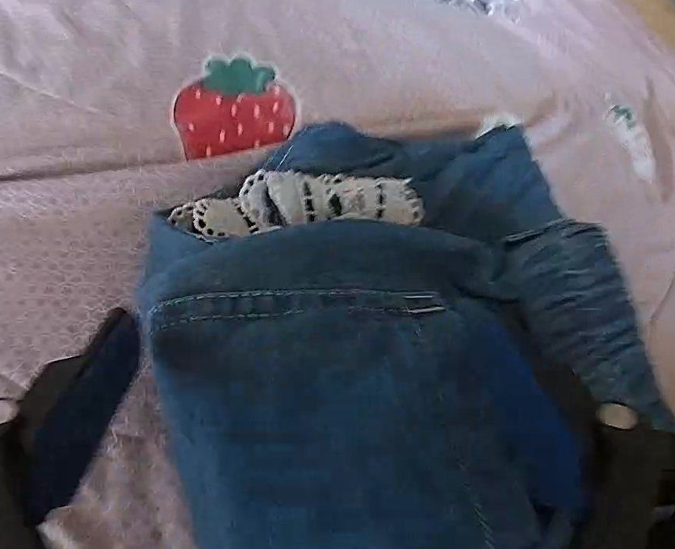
Measured from the camera, the spot at pixel (34, 247) is 5.7 inches away.
Of the spot at pixel (419, 436) and the spot at pixel (22, 264), the one in front from the camera's view is the spot at pixel (419, 436).
When the spot at pixel (230, 381) and the spot at pixel (478, 127) are compared by camera distance, the farther is the spot at pixel (478, 127).
In the real scene, the spot at pixel (419, 436) and the spot at pixel (230, 381) are separated by 1.9 inches, point to point.
